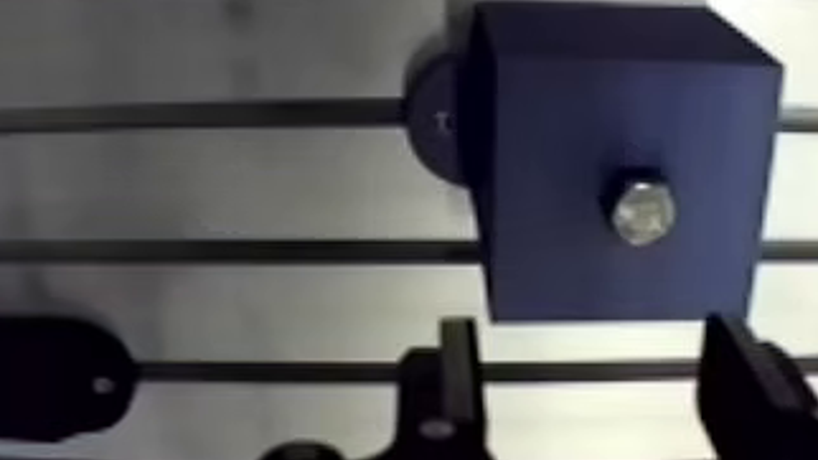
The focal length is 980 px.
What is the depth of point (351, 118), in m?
0.317
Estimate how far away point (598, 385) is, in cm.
36.0
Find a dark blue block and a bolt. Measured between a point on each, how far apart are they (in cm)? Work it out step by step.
Dark blue block: pixel (613, 92), depth ≈ 23.6 cm
Bolt: pixel (643, 204), depth ≈ 24.2 cm
Difference across the image ≈ 2.9 cm
Depth difference = 24.2 - 23.6 = 0.6 cm
Total distance = √(difference across the image² + depth difference²) = √(2.9² + 0.6²) = 3.0 cm
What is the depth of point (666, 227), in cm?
24.5
